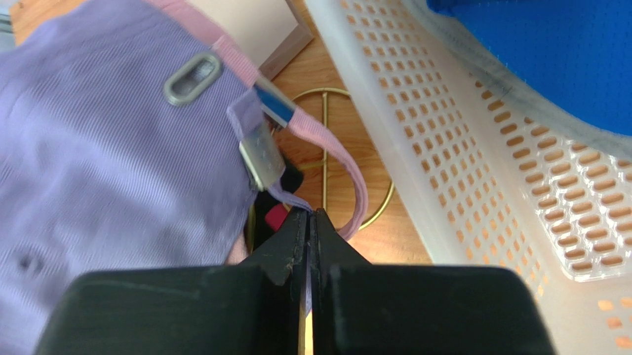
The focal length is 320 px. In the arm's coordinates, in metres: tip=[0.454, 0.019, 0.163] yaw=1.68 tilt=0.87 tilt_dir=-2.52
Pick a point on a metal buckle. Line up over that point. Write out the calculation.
Metal buckle: pixel (259, 154)
Where the gripper would land: (400, 173)
Error right in the image ≈ -0.007 m
Error up in the image ≈ 0.029 m
Image right, in the arm's axes = (cos(yaw), sin(yaw)) = (cos(1.68), sin(1.68)) = (-0.109, 0.994)
Image up, in the arm's axes = (-sin(yaw), cos(yaw)) = (-0.994, -0.109)
Move = error right · image right + error up · image up = -0.007 · (-0.109, 0.994) + 0.029 · (-0.994, -0.109) = (-0.028, -0.010) m
Goal = tip + move = (0.454, 0.019) + (-0.028, -0.010) = (0.426, 0.009) m
Distance to move = √((-0.028)² + (-0.010)²) = 0.030 m
Lined up to begin with (within 0.02 m)? 0.030 ≥ 0.02, so no
